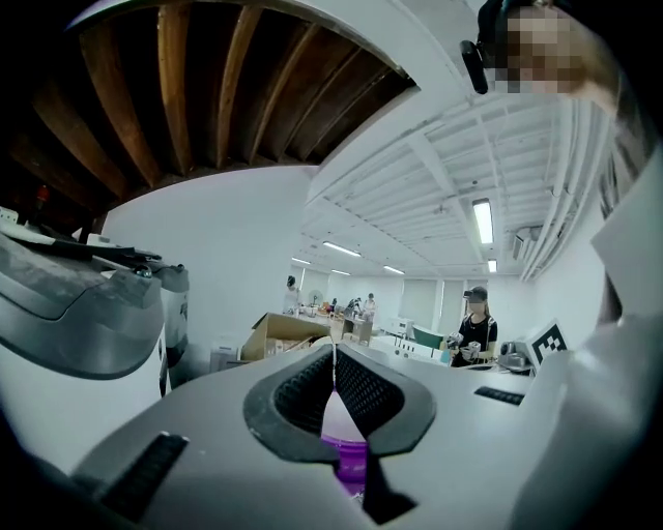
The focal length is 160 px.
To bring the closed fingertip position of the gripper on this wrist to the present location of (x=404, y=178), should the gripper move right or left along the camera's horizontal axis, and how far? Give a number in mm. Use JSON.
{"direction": "right", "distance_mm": 901}

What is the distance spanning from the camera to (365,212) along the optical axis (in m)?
2.683

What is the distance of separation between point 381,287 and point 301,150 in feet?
17.953

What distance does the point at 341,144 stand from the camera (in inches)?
50.60

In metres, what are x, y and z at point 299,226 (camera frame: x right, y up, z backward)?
(-0.321, 0.434, -1.570)

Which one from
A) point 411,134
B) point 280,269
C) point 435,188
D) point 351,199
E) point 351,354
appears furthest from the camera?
point 351,199

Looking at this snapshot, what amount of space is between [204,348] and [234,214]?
113.7 centimetres

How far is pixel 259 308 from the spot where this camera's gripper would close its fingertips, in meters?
1.387

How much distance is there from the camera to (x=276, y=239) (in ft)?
4.614

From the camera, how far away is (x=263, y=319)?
89.6 cm

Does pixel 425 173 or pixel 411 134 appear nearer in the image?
pixel 411 134

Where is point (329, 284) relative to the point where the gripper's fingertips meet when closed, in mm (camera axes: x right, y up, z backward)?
(-43, -523, -5407)

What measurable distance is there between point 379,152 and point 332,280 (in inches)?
183.10

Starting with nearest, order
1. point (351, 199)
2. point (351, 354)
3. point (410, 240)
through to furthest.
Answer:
point (351, 354), point (351, 199), point (410, 240)

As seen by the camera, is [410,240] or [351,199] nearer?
[351,199]

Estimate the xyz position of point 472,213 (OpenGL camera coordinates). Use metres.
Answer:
(2.219, 0.852, -1.874)

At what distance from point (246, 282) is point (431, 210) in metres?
2.665

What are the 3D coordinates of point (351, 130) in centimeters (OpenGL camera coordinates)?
(19.2, 127.2, -116.6)

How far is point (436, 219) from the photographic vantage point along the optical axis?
230.7 cm

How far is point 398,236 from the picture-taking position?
329.0 cm

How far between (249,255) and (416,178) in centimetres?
203.7

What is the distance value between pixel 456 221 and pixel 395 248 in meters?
1.814

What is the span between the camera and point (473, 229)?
1995mm

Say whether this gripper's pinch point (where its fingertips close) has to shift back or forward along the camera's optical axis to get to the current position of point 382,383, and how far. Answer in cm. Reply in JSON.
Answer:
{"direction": "back", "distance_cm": 4.9}

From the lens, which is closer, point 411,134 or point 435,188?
point 411,134

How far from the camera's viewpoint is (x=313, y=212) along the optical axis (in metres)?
2.892

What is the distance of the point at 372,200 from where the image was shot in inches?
89.54
